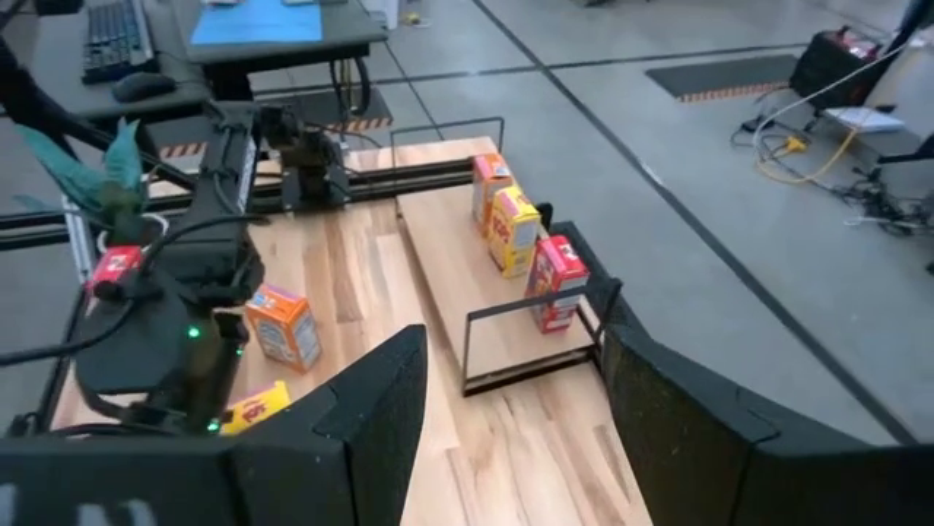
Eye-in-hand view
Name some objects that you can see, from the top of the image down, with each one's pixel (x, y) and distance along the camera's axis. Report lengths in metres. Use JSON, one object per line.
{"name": "black keyboard", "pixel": [117, 46], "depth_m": 1.109}
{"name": "black floor mat", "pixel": [758, 75], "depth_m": 3.475}
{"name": "black computer mouse", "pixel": [137, 86], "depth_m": 1.002}
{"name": "orange snack box", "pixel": [491, 174], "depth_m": 0.747}
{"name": "yellow snack box", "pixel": [514, 224], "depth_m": 0.684}
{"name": "red snack box", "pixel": [555, 266], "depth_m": 0.620}
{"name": "orange snack box", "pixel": [283, 326], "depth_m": 0.591}

